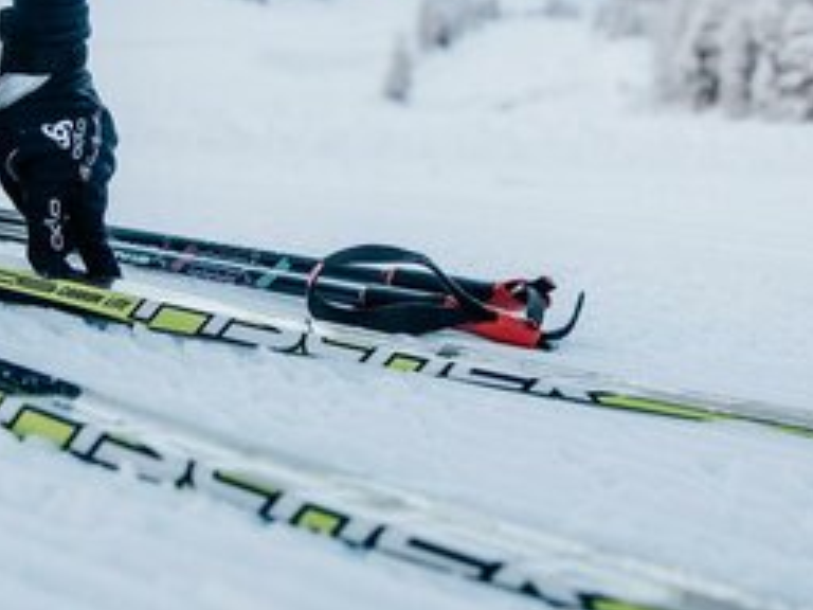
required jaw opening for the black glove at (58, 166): 0.09 meters
